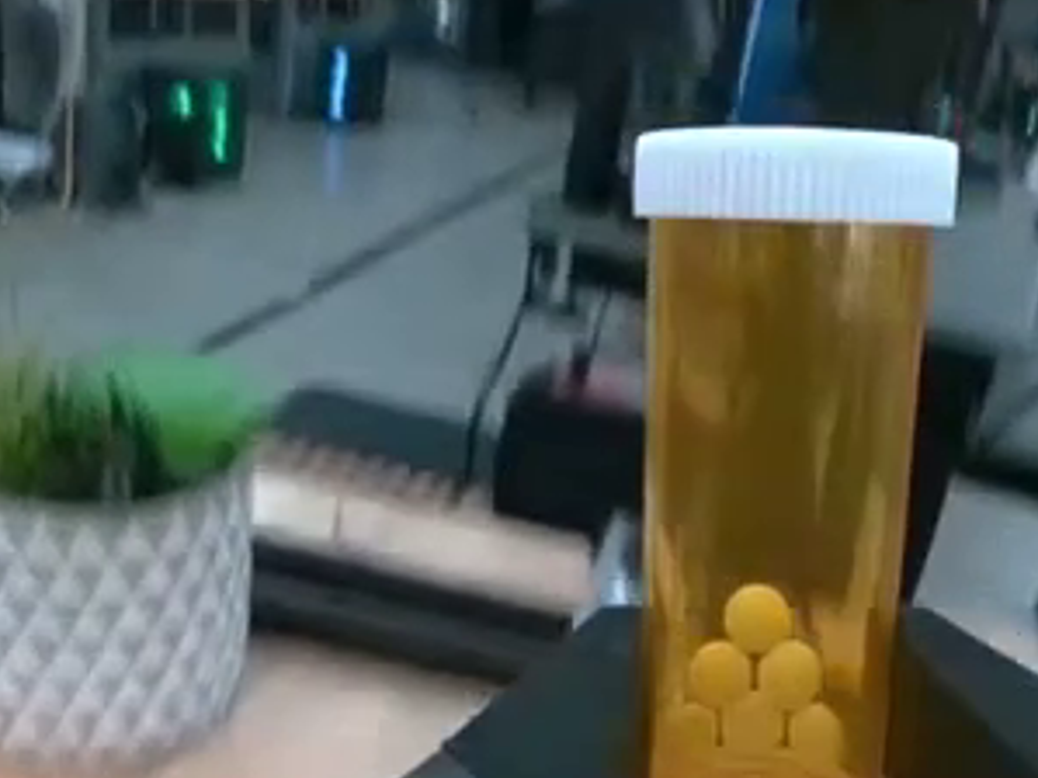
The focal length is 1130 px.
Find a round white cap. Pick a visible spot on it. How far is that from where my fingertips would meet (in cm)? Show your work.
Where the fingertips would meet: pixel (768, 662), depth ≈ 11.0 cm
Round white cap: pixel (796, 178), depth ≈ 8.3 cm
Ahead = object depth - fingertip depth = 8.3 - 11.0 = -2.7 cm
Right of the fingertips ≈ 0.0 cm
Down from the fingertips ≈ -4.0 cm
Distance = √(ahead² + right² + down²) = √((-2.7)² + 0.0² + (-4.0)²) = 4.8 cm
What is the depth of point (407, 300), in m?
3.816
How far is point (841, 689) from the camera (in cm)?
9.6
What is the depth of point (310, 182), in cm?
497.2
